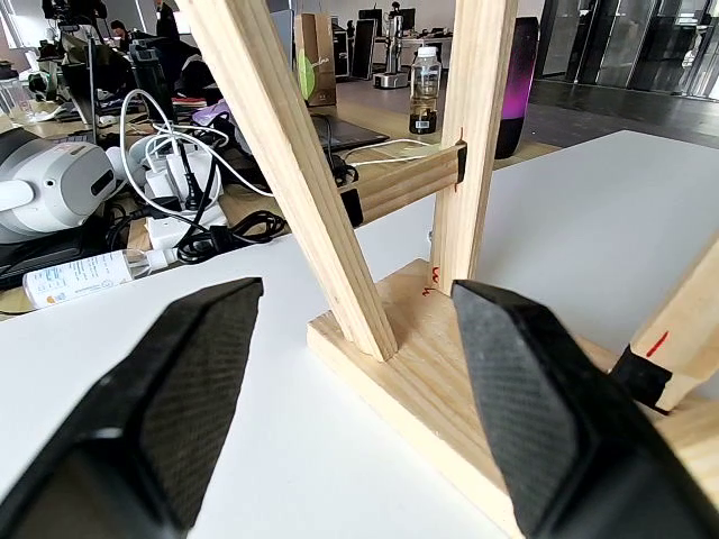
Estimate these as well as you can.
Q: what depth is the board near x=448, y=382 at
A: Maybe 211 millimetres.
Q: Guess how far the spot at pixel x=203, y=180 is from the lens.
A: Maybe 451 millimetres.
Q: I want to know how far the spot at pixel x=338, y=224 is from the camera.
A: Roughly 169 millimetres.
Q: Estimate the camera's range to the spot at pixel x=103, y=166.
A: I'd estimate 435 millimetres.
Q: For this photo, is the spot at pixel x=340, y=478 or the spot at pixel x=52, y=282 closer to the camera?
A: The spot at pixel x=340, y=478 is nearer.
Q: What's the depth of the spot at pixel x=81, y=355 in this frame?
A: Roughly 274 millimetres from the viewpoint.
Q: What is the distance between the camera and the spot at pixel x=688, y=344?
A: The camera is 159 millimetres from the spot at pixel x=688, y=344.
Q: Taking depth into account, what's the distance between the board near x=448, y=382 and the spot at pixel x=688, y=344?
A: My estimate is 116 millimetres.
